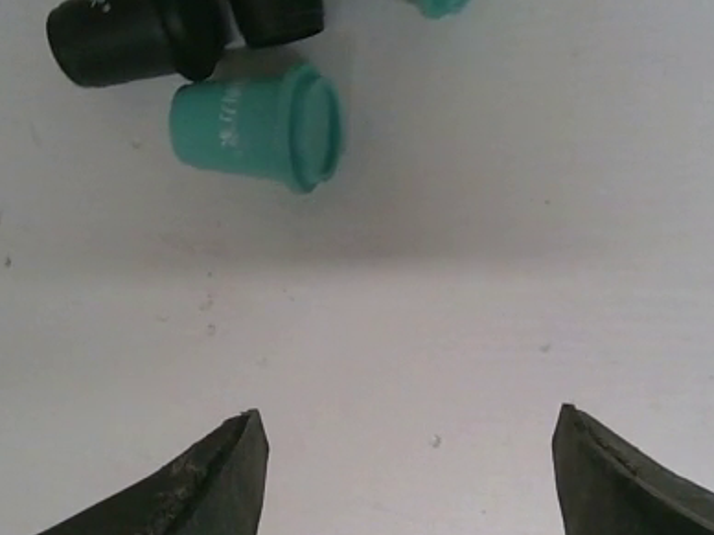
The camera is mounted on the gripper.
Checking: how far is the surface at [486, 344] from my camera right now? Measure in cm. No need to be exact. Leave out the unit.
22
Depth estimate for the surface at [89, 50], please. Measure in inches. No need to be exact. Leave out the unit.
8
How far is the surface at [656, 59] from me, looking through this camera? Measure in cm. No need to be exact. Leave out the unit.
22
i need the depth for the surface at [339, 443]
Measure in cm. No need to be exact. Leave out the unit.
23
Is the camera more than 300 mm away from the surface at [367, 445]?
No.
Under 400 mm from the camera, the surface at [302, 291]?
Yes.
